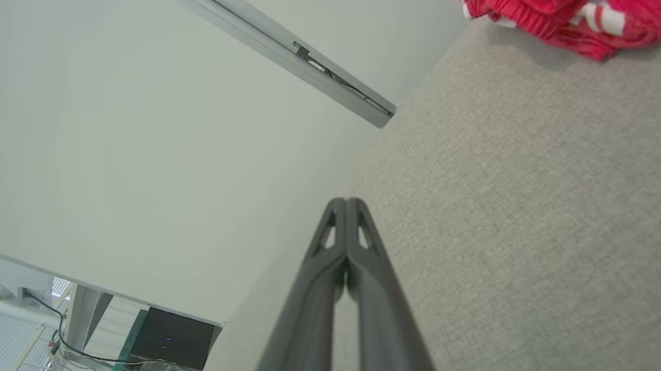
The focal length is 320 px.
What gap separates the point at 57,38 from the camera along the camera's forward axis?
2.026 feet

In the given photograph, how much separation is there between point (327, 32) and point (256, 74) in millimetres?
167

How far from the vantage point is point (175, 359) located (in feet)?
6.53

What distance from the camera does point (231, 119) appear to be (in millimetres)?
711

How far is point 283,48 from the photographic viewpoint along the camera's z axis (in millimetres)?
630

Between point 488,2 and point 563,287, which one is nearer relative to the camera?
point 563,287

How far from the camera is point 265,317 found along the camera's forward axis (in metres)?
0.45

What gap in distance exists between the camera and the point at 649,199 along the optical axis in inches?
4.83

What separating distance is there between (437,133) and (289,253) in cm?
32.4

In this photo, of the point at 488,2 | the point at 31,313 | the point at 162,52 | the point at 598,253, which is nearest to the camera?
the point at 598,253

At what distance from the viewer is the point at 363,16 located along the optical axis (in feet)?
1.92

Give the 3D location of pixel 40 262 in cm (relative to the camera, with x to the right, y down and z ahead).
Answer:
(-89.0, 23.6, 98.7)

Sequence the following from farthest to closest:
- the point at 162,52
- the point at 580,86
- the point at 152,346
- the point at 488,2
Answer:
1. the point at 152,346
2. the point at 162,52
3. the point at 488,2
4. the point at 580,86

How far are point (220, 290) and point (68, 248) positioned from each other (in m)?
0.46

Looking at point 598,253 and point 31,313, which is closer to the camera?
point 598,253

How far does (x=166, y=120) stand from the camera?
2.348 ft

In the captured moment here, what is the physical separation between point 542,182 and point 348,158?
602 millimetres

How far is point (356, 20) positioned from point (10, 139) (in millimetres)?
833

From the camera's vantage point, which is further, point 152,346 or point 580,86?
point 152,346

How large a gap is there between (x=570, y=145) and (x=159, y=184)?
86.2 centimetres

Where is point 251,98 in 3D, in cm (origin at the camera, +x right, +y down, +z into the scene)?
(-16.7, -18.5, 68.2)

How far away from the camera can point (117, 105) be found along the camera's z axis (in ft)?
2.29

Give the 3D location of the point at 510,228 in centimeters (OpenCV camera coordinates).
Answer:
(10.2, 2.4, 17.3)
